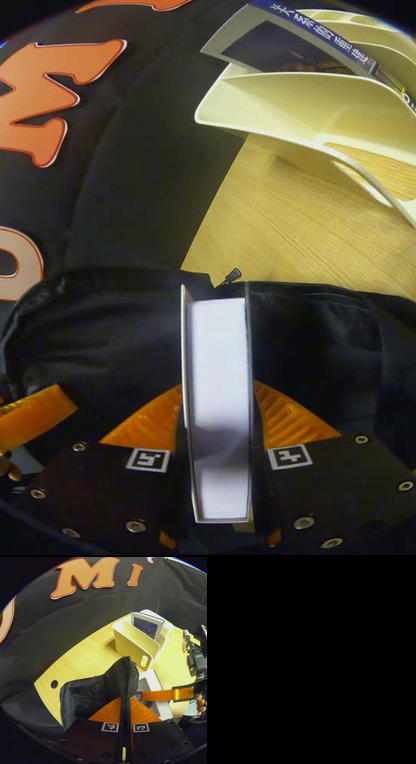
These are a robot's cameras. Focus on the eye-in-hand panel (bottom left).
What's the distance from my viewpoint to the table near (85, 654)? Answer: Roughly 56.6 centimeters from the viewpoint.
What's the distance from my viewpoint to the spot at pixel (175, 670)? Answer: Roughly 38.9 centimeters from the viewpoint.
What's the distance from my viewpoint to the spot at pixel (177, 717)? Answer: Roughly 23.8 centimeters from the viewpoint.
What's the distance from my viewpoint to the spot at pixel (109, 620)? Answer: Roughly 67.9 centimeters from the viewpoint.
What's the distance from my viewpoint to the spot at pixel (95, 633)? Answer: Roughly 68.2 centimeters from the viewpoint.
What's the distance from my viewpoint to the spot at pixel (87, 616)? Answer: Roughly 50.1 centimeters from the viewpoint.
